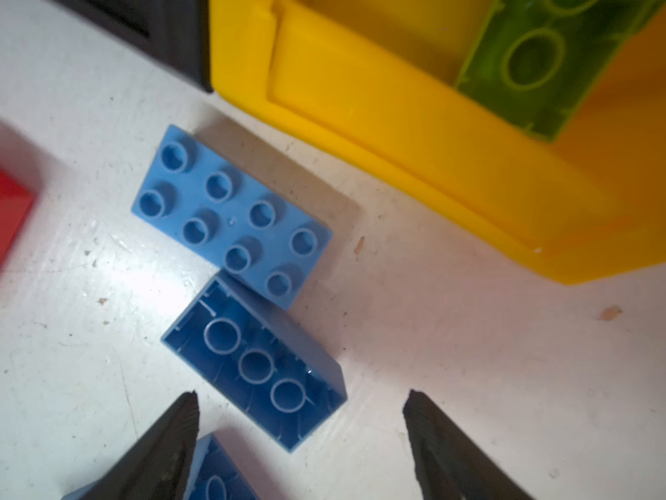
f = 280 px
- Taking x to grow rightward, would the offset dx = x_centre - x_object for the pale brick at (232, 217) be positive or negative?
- Positive
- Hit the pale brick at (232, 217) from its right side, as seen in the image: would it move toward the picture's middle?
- No
